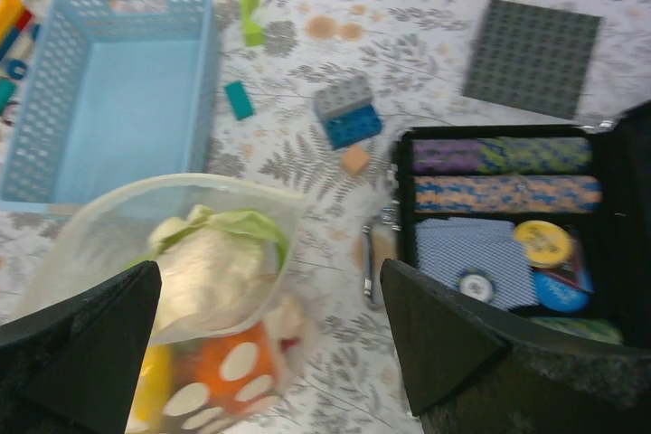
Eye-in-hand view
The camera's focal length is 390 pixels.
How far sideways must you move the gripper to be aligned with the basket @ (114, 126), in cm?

20.7 cm left.

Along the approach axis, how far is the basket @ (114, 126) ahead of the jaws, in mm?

345 mm.

